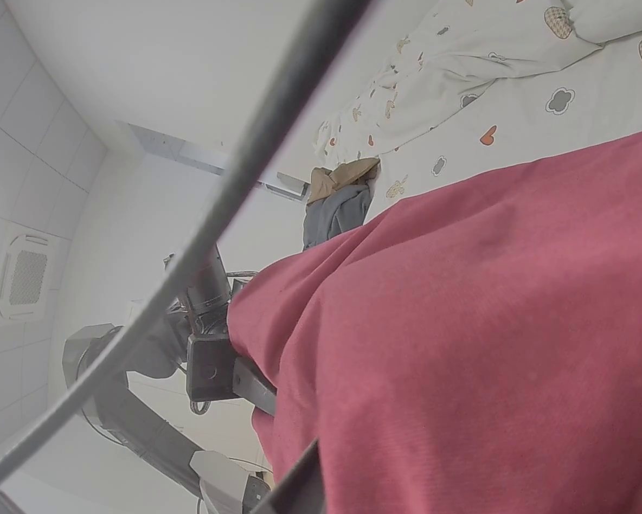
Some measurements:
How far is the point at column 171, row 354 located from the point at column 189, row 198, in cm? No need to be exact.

344 cm

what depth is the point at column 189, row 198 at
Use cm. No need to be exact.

332 cm

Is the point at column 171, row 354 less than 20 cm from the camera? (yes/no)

no

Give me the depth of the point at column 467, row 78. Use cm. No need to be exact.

44 cm

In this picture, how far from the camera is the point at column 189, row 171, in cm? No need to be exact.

349 cm

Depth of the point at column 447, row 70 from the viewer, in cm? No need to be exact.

47 cm

